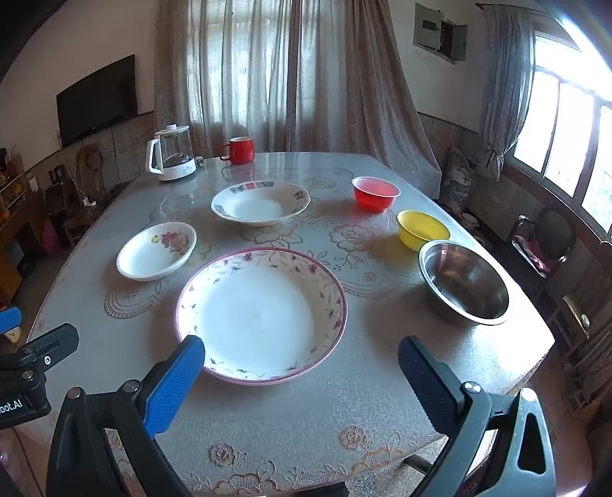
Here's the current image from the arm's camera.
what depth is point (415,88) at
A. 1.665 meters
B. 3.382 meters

A

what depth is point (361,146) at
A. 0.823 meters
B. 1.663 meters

B

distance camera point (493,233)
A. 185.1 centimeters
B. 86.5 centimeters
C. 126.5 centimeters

A

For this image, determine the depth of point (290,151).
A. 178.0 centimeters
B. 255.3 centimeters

A

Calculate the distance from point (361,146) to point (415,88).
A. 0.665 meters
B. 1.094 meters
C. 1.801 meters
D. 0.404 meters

B

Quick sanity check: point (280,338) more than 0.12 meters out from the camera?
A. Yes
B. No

A

